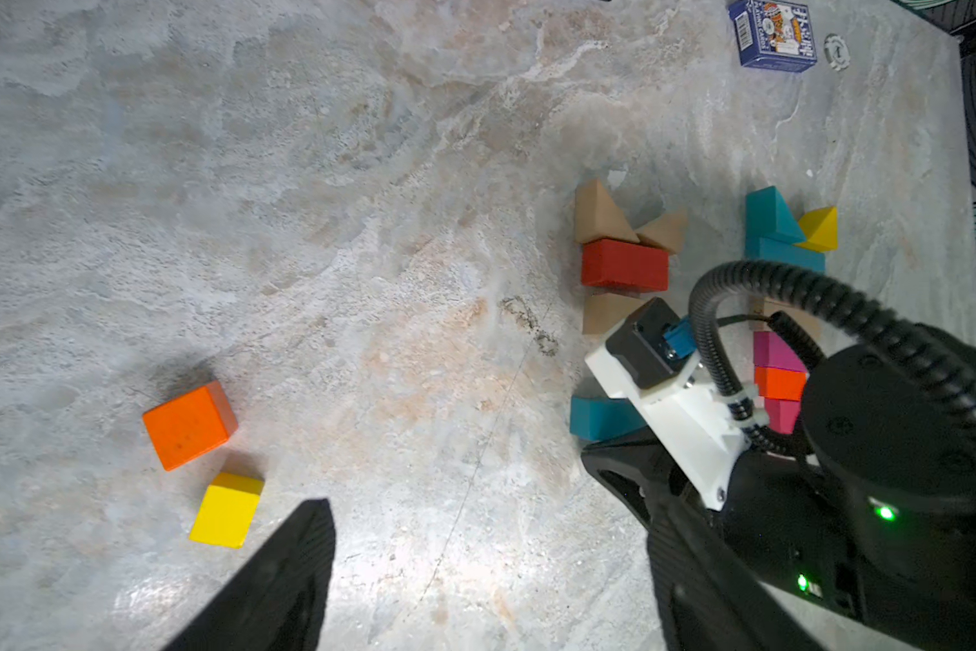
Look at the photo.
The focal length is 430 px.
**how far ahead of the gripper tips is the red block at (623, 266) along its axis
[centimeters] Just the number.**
22.2

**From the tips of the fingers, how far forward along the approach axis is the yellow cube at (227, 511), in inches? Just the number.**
3.2

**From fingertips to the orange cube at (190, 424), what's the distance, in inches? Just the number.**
7.4

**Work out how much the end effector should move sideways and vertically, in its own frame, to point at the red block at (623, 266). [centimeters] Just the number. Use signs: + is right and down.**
9.9, 5.1

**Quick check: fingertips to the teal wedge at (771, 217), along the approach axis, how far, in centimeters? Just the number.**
30.0

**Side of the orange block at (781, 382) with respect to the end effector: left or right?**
right

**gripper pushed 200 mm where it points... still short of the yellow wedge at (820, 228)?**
Yes

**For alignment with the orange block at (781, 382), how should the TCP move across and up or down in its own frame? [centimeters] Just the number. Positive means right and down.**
25.8, 16.4

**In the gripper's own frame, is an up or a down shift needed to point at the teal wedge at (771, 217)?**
down

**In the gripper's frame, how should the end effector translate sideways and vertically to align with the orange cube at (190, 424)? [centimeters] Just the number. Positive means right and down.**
-14.6, 7.0

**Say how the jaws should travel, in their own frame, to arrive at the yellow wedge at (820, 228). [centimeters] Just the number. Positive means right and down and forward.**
30.8, 5.9, 31.3

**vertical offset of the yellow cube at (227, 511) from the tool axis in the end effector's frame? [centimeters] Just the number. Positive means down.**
11.1

